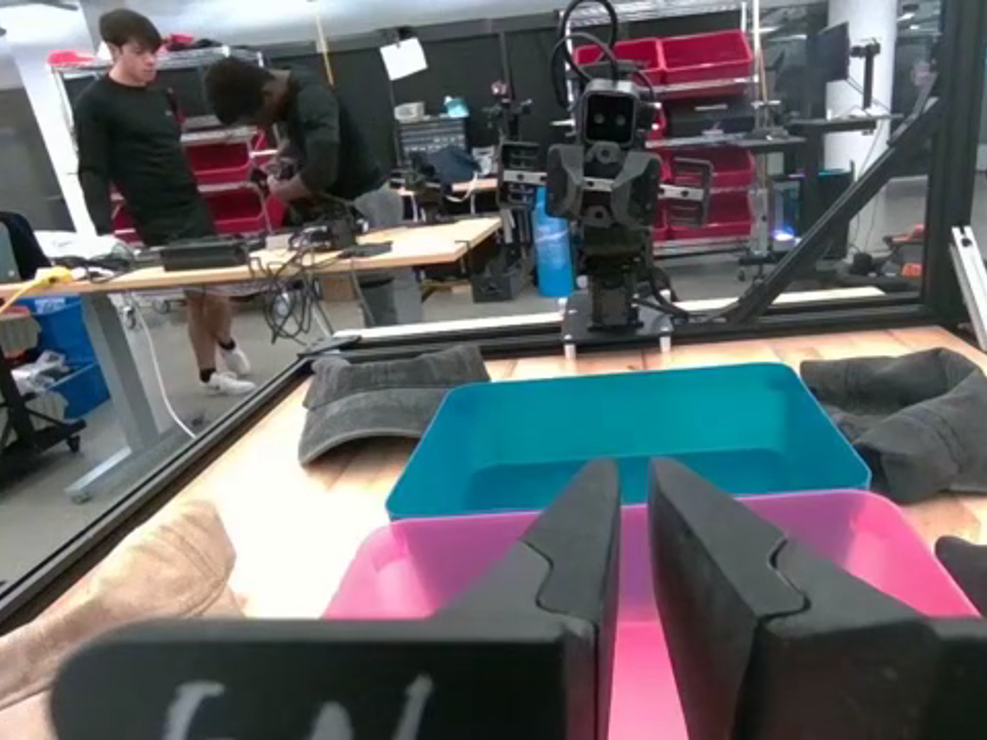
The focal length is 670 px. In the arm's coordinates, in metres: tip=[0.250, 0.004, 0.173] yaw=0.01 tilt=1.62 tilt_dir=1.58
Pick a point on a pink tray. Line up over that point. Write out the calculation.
Pink tray: pixel (412, 572)
Where the gripper would land: below the image
Error right in the image ≈ -0.108 m
Error up in the image ≈ 0.201 m
Image right, in the arm's axes = (cos(yaw), sin(yaw)) = (cos(0.01), sin(0.01)) = (1.000, 0.010)
Image up, in the arm's axes = (-sin(yaw), cos(yaw)) = (-0.010, 1.000)
Move = error right · image right + error up · image up = -0.108 · (1.000, 0.010) + 0.201 · (-0.010, 1.000) = (-0.110, 0.200) m
Target = tip + move = (0.250, 0.004) + (-0.110, 0.200) = (0.140, 0.204) m
Distance to move = √((-0.110)² + 0.200²) = 0.228 m
Already lined up (within 0.02 m)? 0.228 ≥ 0.02, so no
